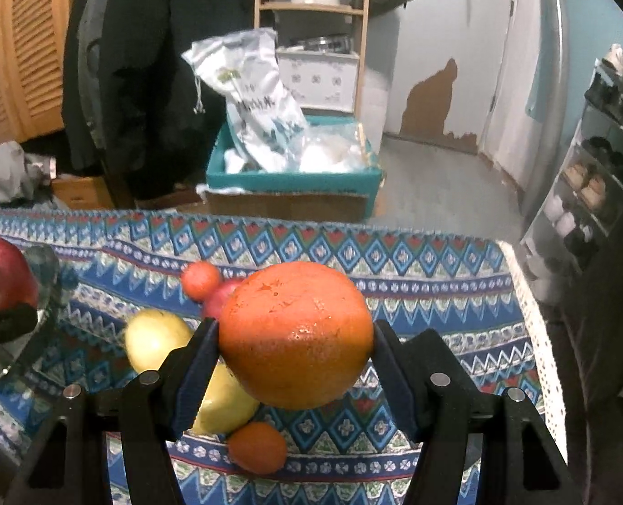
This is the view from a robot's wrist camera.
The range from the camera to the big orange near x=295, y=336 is 3.7 inches.
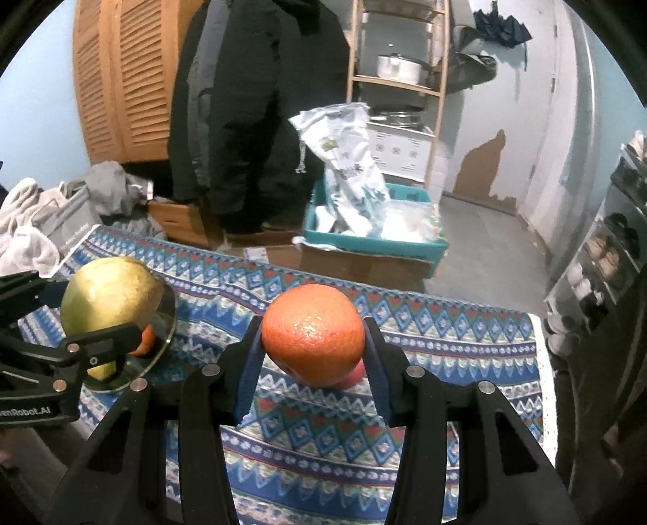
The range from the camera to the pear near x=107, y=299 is 4.1 inches.
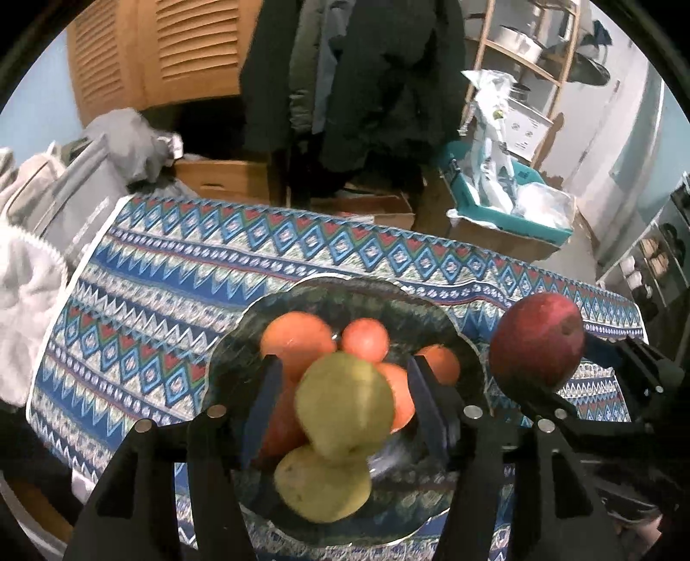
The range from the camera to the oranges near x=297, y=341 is 8.3 inches.
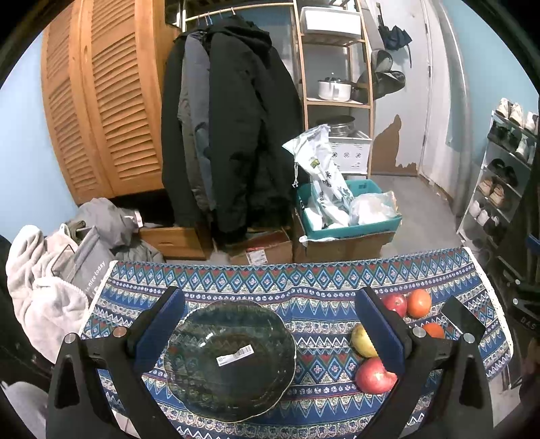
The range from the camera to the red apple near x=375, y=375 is 9.3 inches.
